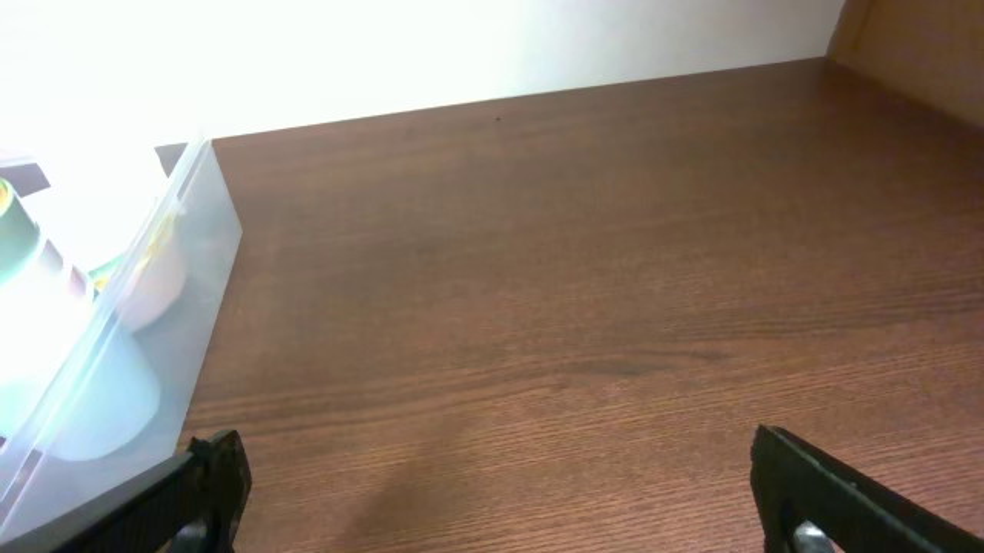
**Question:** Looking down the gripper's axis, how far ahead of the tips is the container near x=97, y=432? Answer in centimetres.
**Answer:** 9

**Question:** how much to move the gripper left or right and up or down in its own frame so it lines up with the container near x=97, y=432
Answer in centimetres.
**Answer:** 17 left and 8 down

